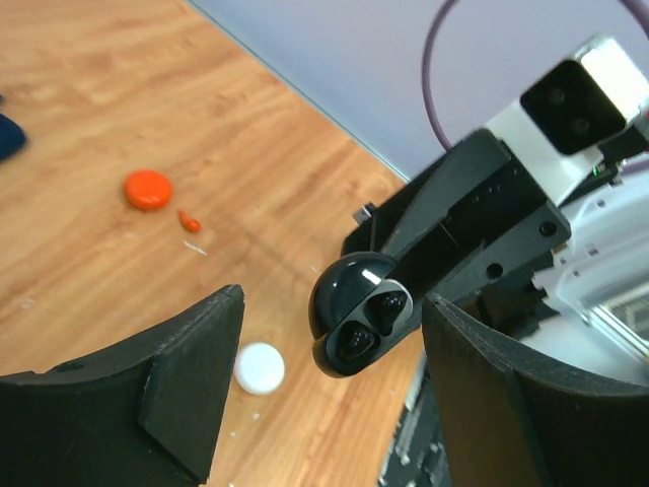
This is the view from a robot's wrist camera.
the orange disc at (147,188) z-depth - 0.422 metres
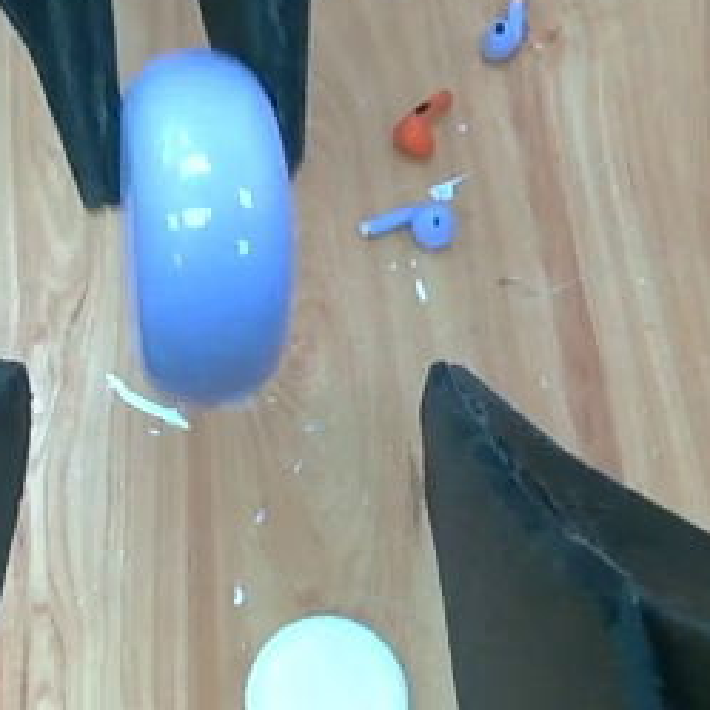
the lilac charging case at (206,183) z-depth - 0.137 metres
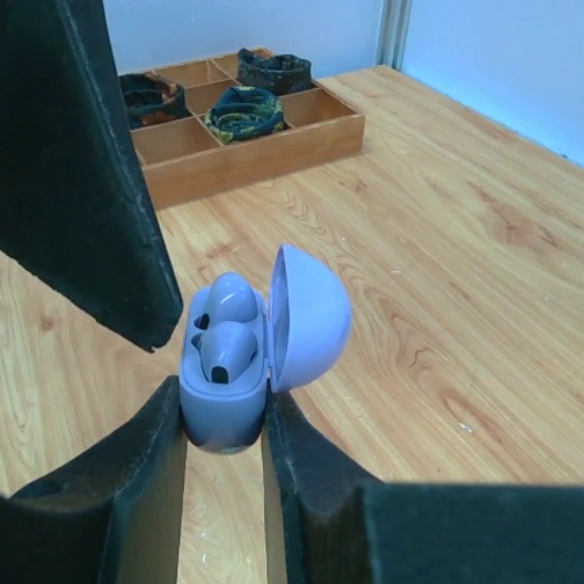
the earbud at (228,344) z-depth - 0.121 metres
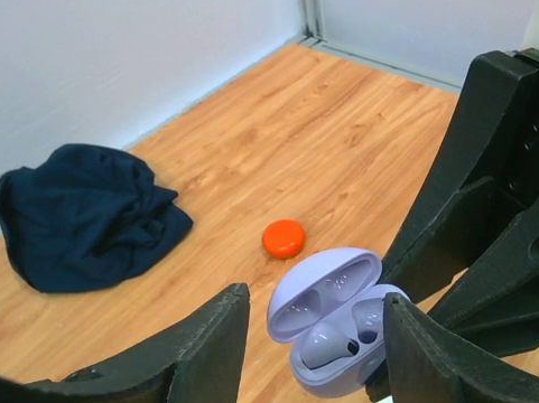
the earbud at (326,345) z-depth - 0.145 metres
